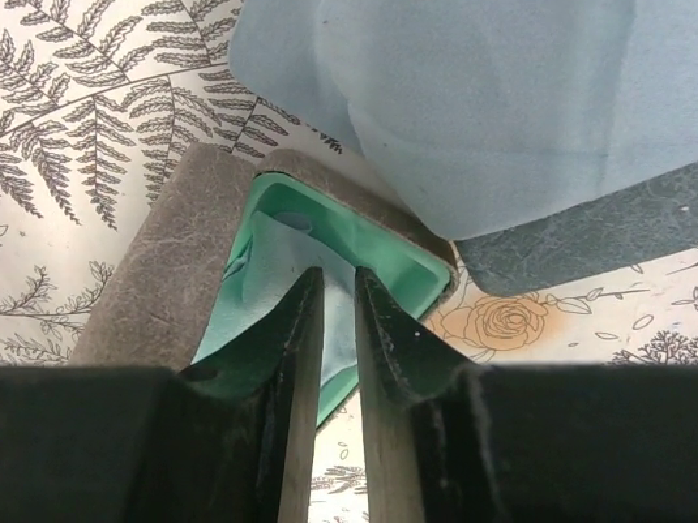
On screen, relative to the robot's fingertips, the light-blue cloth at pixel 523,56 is higher.
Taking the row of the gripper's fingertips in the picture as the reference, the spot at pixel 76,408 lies below it.
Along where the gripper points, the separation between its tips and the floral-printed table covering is 0.046 m.
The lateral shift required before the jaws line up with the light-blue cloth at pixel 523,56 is 0.035 m right.
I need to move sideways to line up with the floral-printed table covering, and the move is 0.068 m left.
